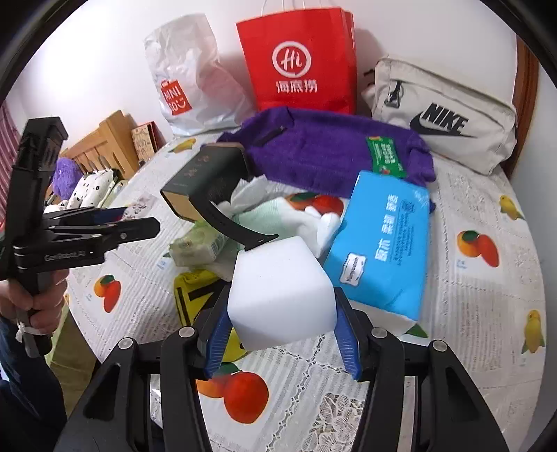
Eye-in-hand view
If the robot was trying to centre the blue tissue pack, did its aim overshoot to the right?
no

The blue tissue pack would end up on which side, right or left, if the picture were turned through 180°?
left

